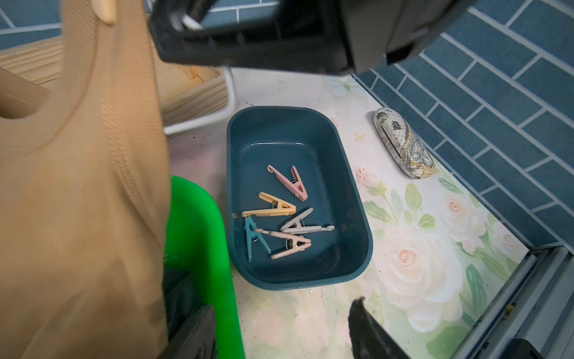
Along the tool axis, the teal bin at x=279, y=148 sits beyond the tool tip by 28 centimeters.
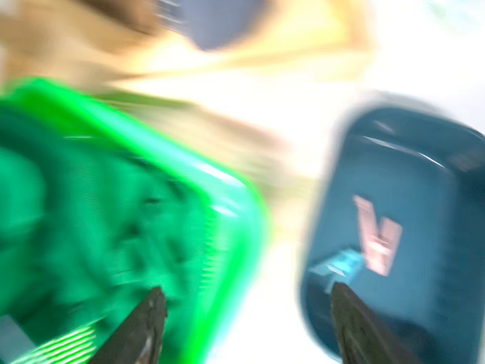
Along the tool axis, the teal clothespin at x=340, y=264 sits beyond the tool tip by 14 centimeters.
